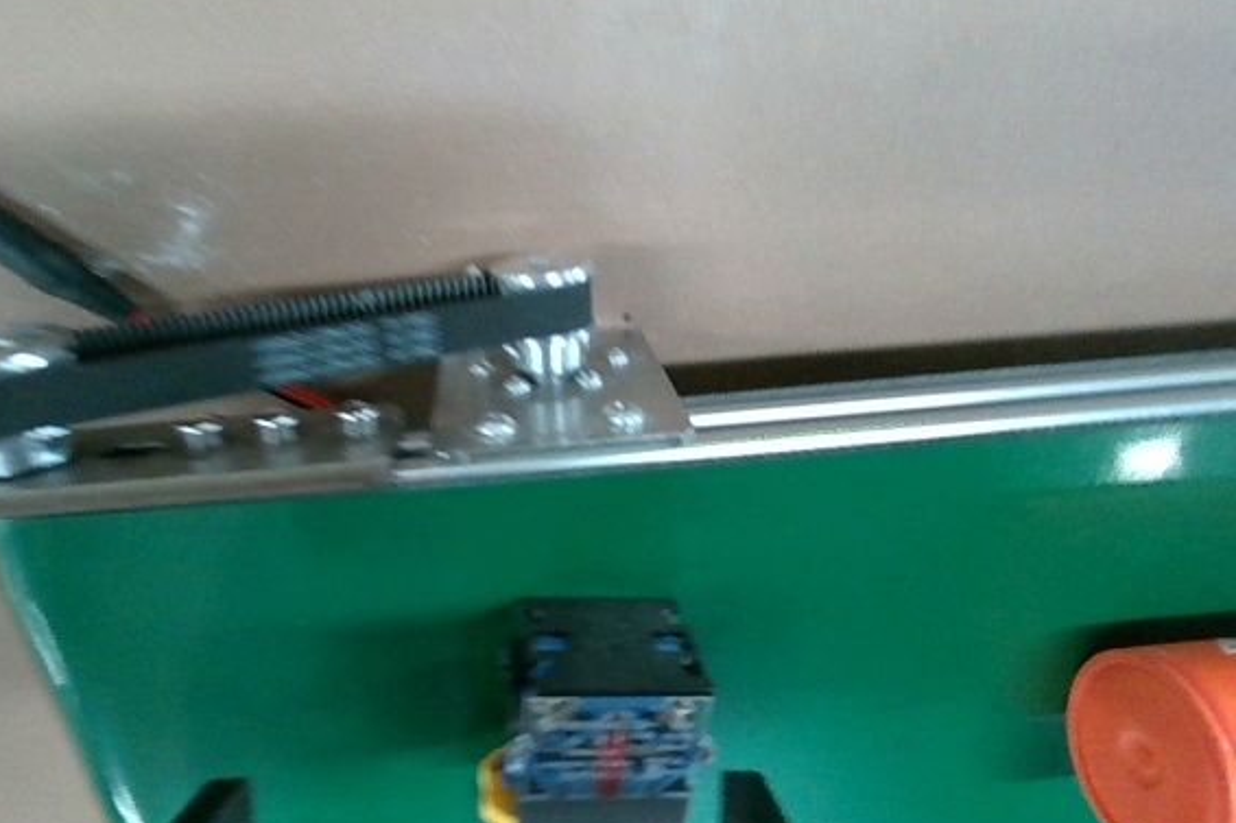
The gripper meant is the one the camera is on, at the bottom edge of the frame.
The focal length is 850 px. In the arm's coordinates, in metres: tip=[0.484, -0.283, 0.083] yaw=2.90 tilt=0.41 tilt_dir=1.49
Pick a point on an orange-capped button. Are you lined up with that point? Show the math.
Orange-capped button: at (1151, 710)
Where the gripper would land: (490, 767)
Error right in the image ≈ 0.135 m
Error up in the image ≈ 0.009 m
Image right, in the arm's axes = (cos(yaw), sin(yaw)) = (cos(2.90), sin(2.90)) = (-0.971, 0.239)
Image up, in the arm's axes = (-sin(yaw), cos(yaw)) = (-0.239, -0.971)
Move = error right × image right + error up × image up = 0.135 × (-0.971, 0.239) + 0.009 × (-0.239, -0.971) = (-0.133, 0.024) m
Goal = tip + move = (0.484, -0.283) + (-0.133, 0.024) = (0.351, -0.259) m
Distance to move = √((-0.133)² + 0.024²) = 0.135 m
Lined up (within 0.02 m)? 0.135 ≥ 0.02, so no
